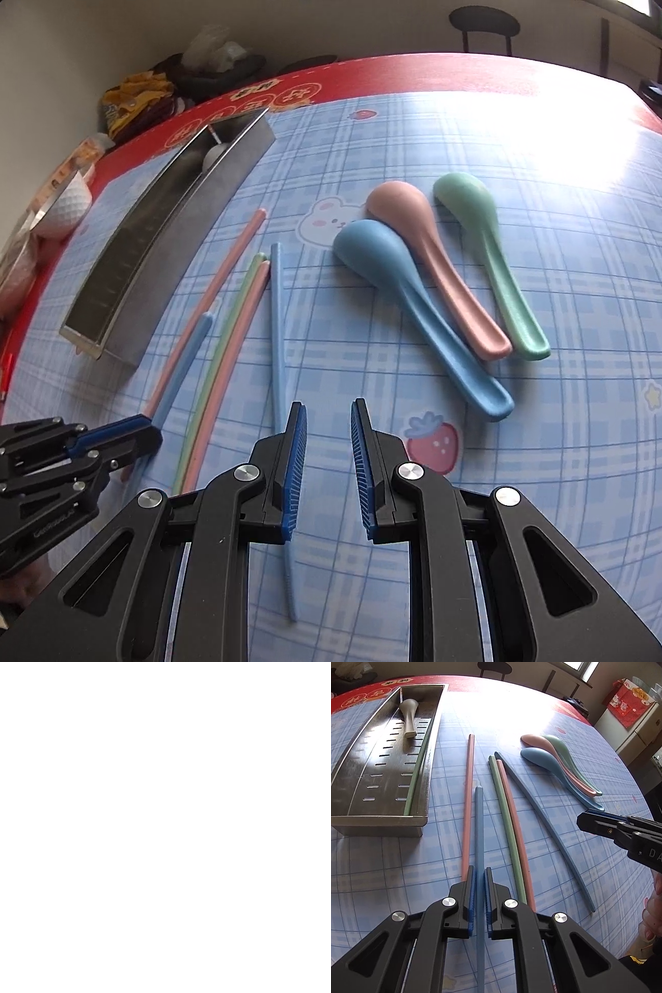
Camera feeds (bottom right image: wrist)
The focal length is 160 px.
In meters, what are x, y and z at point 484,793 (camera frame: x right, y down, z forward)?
(-0.012, -0.035, 0.165)

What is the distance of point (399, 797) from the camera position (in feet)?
0.44

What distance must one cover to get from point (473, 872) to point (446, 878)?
2.5cm

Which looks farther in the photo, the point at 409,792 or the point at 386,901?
the point at 409,792

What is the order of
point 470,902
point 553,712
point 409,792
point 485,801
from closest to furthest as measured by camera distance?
point 470,902
point 409,792
point 485,801
point 553,712

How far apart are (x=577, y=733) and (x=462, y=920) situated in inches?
18.87

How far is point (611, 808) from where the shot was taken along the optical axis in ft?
0.81

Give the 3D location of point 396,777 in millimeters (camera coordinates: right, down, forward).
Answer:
(-102, -53, 141)

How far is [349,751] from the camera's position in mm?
95

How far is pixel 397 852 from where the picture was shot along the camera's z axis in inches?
4.51

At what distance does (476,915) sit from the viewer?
0.12 metres

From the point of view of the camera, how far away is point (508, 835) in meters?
0.15

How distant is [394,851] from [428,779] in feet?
0.22

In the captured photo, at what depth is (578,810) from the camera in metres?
0.20

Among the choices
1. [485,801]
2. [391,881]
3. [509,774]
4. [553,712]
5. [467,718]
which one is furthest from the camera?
[553,712]

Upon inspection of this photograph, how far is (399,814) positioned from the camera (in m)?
0.13

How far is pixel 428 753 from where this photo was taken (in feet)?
0.38

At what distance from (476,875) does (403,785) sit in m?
0.11

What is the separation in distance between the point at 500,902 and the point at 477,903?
0.146ft

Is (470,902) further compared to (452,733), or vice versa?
(452,733)

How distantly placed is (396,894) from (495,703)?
1.263 feet

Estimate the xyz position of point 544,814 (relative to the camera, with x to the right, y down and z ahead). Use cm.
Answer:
(5.2, -1.5, 17.2)

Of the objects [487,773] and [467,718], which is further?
[467,718]
